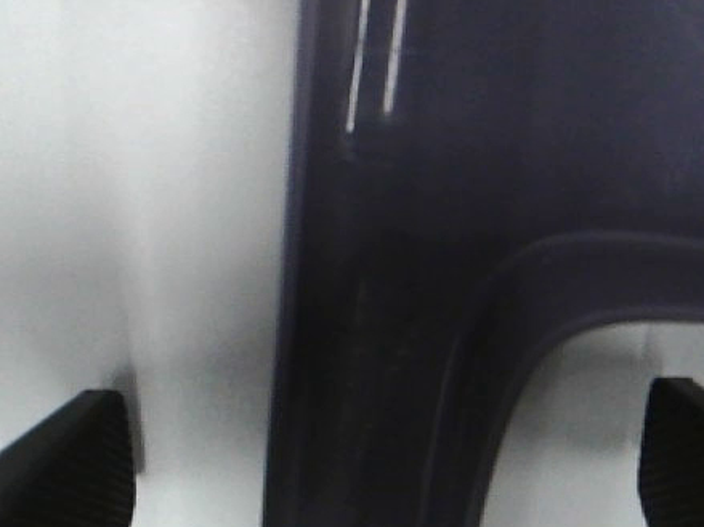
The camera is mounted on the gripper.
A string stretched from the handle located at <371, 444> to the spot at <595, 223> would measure 48 millimeters.
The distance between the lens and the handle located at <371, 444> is 124 millimeters.
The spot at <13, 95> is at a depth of 99 millimeters.
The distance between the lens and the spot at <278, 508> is 128 millimeters.
